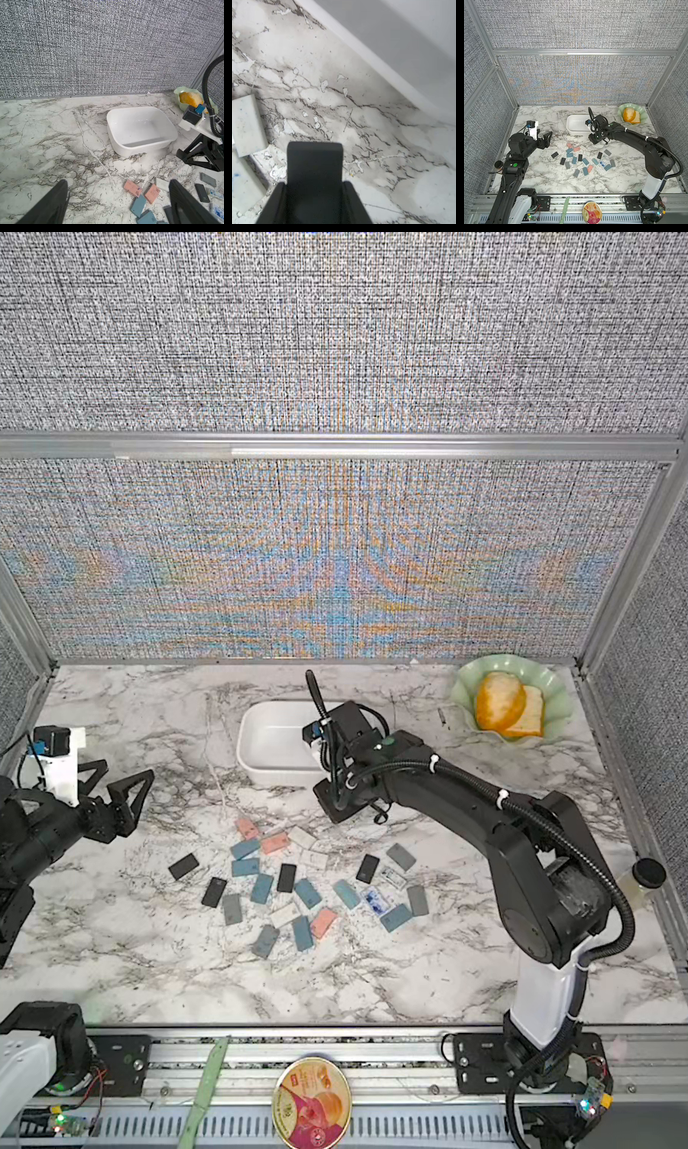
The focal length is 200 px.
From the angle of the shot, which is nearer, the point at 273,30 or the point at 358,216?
the point at 358,216

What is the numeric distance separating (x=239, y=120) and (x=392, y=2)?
157 millimetres

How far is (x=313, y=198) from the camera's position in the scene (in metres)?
0.093

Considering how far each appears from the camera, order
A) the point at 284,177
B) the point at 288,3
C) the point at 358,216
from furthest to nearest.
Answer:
the point at 284,177 > the point at 288,3 > the point at 358,216

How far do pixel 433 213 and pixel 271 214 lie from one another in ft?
0.534

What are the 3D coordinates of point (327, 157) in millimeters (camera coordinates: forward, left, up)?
(92, 8, -18)

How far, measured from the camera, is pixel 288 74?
168mm

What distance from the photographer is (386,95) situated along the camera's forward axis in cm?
17.9

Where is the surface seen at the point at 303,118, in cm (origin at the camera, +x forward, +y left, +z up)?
(17.5, 3.6, -0.4)

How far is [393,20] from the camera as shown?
16.9 cm

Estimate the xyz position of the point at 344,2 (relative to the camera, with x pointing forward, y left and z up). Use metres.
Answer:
(0.163, 0.000, 0.087)

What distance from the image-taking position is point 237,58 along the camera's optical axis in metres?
0.162

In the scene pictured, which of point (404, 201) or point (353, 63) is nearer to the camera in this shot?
point (353, 63)

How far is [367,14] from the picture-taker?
167mm

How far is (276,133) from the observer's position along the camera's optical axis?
174mm

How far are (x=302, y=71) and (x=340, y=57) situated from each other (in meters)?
0.034

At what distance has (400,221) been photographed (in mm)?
196

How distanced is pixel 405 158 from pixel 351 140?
47mm

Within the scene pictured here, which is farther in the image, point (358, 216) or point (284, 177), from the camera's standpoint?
point (284, 177)

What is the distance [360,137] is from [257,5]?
13.8 cm

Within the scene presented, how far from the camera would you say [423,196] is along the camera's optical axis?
0.195 meters

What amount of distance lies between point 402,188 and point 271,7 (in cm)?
18.3

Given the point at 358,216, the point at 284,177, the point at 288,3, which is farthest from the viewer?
the point at 284,177
